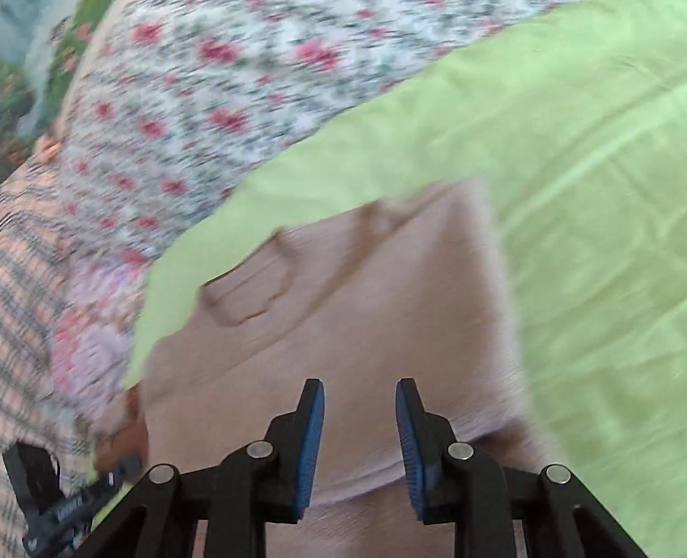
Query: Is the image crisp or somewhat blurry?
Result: Somewhat blurry
Query: How far would I have to move to get from the surface at 386,140 to the surface at 157,254 in a straight line? Use a full sentence.
Result: Taking depth into account, the surface at 386,140 and the surface at 157,254 are 20.8 inches apart.
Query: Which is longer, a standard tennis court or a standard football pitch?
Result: A football pitch
Query: Using depth, how far is the green sheet at 629,192 from the surface at 607,233? Use a full sentence.
Result: The segment joining the green sheet at 629,192 and the surface at 607,233 has a length of 1.4 inches.
Query: Please determine how far apart the surface at 218,52 and the surface at 369,147 are. Use a full sentence.
Result: A string stretched from the surface at 218,52 to the surface at 369,147 would measure 8.9 inches.
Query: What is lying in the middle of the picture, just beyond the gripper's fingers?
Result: It is a brownish-pink piece of clothing that looks like a folded top.
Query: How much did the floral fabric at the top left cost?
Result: The photo doesn't show its price, so I can't tell.
